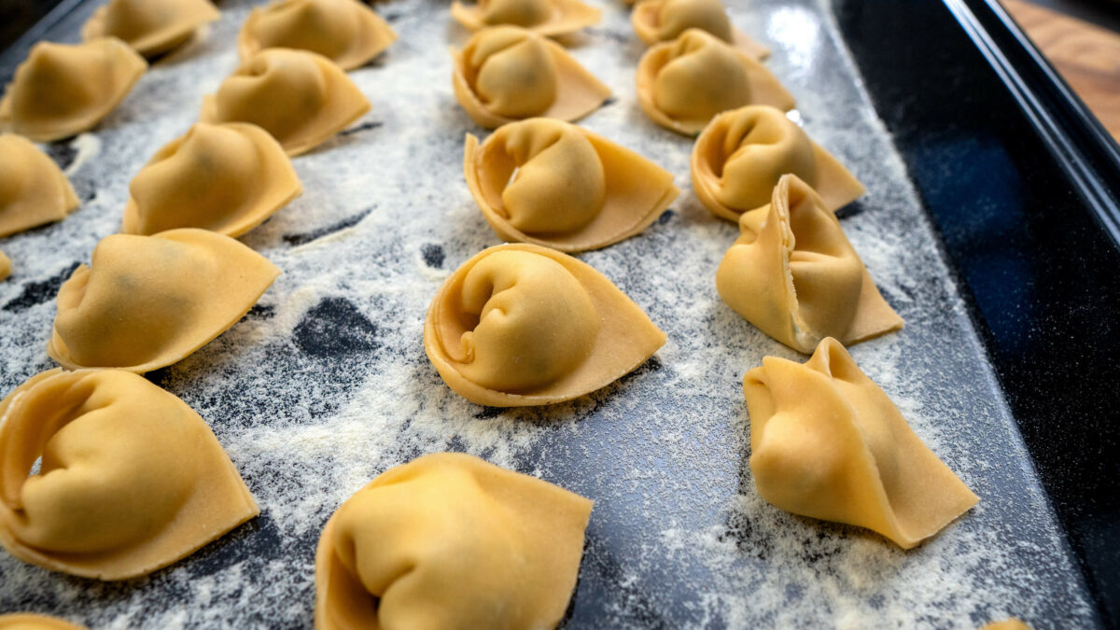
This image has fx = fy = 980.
[INFO] true length of the yellow egg pasta seen at (533, 329): 5.4 cm
[INFO] the yellow egg pasta seen at (533, 329) width (real): 3.6 cm
[INFO] the fresh pasta dumpling seen at (846, 450) actual length: 5.1 cm
